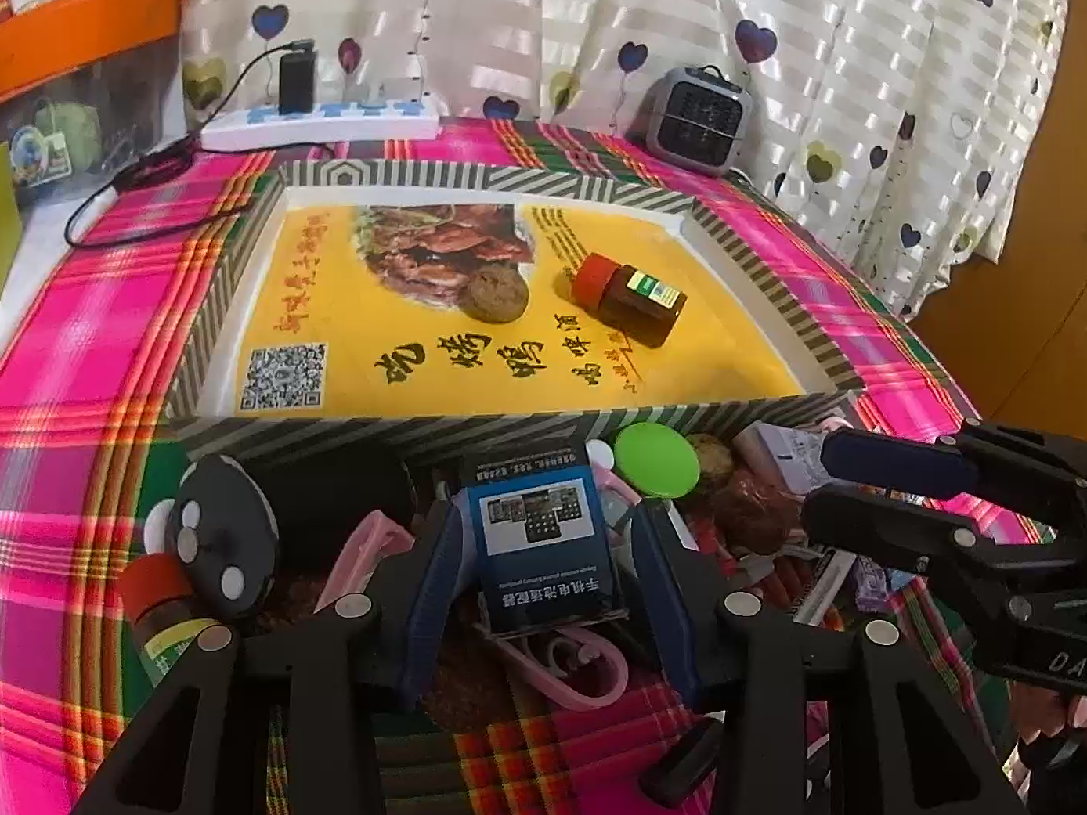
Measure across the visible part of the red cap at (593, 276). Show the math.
Real size: about 2.9 cm
Opposite edges: (578, 304), (605, 256)
Size in pixels = sqrt((605 - 578)^2 + (304 - 256)^2) = 55 px
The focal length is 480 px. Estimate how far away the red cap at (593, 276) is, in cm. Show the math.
Distance from the camera = focal length * real size / size in pixels = 480 * 2.9 / 55 = 25.3 cm
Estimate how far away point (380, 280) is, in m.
0.24
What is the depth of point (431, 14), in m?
0.41
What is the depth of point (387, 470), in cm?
14.4
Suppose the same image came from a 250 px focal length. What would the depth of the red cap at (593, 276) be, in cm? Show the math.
Distance from the camera = focal length * real size / size in pixels = 250 * 2.9 / 55 = 13.2 cm
